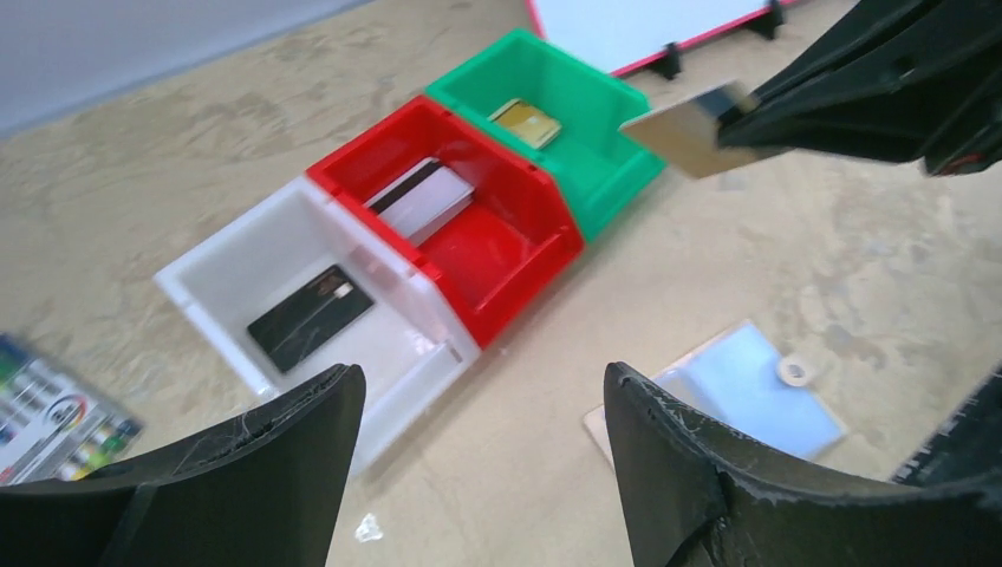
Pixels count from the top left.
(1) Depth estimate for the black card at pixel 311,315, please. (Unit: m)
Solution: Around 0.395 metres.
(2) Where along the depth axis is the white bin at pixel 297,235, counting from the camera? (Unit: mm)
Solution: Around 386 millimetres.
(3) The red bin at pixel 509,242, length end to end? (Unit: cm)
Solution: Around 18.5 centimetres.
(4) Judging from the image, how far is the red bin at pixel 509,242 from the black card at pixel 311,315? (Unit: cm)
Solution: Around 17.0 centimetres.
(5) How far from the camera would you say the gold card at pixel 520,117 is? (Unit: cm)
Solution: Around 49.2 centimetres.
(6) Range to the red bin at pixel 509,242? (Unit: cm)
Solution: Around 43.3 centimetres.
